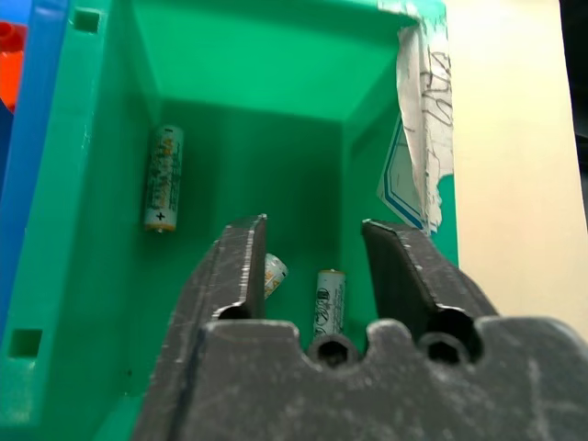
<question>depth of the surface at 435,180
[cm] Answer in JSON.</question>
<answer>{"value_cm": 12.1}</answer>
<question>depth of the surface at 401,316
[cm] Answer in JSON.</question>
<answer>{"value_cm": 7.3}</answer>
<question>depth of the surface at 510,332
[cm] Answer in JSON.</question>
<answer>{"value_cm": 5.0}</answer>
